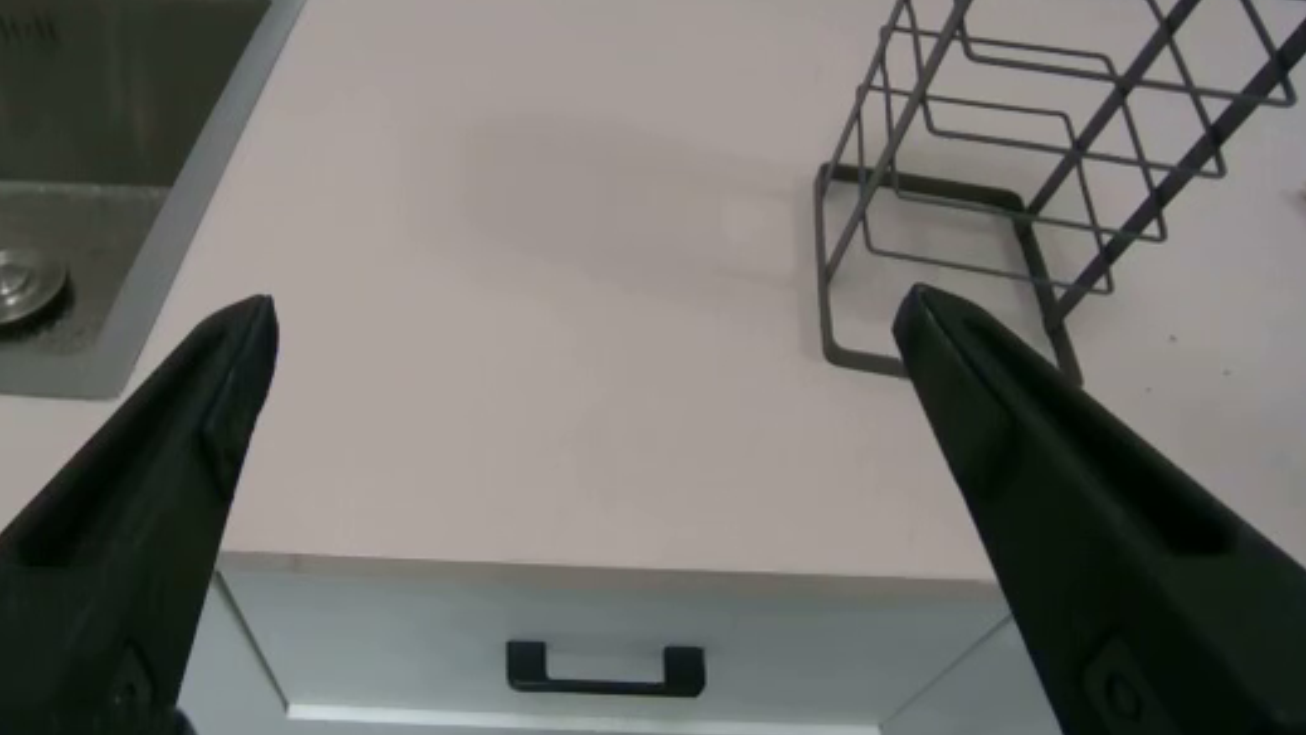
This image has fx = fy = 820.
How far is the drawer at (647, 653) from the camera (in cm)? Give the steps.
Real size ≈ 35.1 cm
Endpoints: (257, 638), (949, 666)
Apparent size = sqrt((949 - 257)^2 + (666 - 638)^2) = 693 px
Depth = focal length * real size / apparent size = 820 * 35.1 / 693 = 41.5 cm
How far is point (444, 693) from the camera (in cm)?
47.0
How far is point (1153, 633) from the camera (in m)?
0.08
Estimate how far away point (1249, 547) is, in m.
0.08
